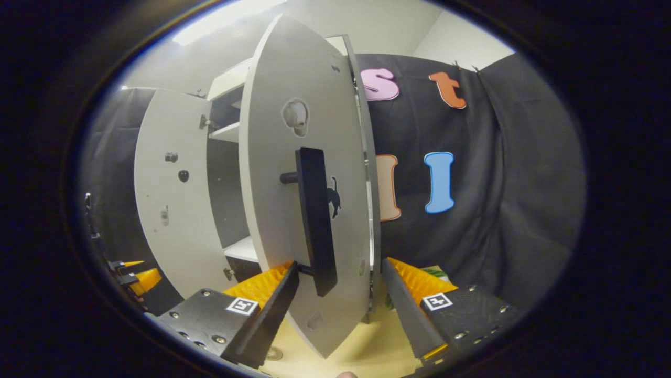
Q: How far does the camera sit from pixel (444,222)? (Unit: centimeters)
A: Roughly 63.3 cm from the viewpoint.
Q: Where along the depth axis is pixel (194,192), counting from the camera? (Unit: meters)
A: 0.352 m or so.
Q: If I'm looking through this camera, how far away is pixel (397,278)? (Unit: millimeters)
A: The depth is 103 mm.
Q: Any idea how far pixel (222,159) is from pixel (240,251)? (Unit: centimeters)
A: That's roughly 36.2 cm.
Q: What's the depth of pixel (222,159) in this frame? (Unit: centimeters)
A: The depth is 48.6 cm.
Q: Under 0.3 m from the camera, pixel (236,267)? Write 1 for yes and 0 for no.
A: 0
